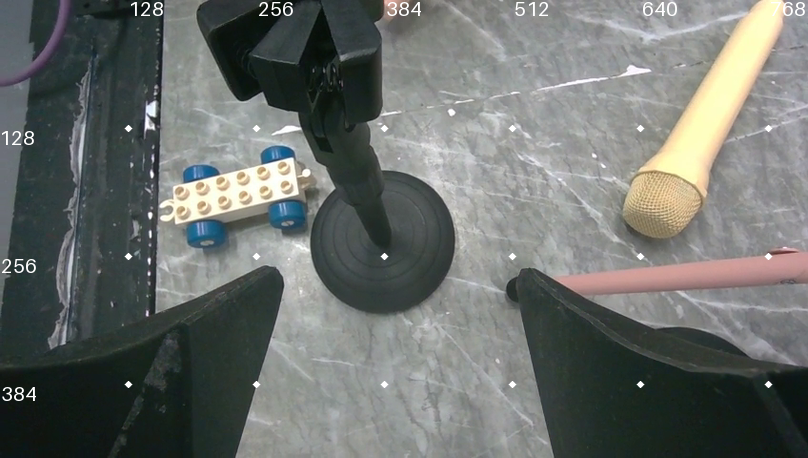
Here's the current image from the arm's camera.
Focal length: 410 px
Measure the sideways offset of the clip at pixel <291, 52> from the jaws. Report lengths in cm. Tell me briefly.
Approximately 2.6 centimeters to the left.
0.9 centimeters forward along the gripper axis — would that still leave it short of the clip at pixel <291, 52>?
yes
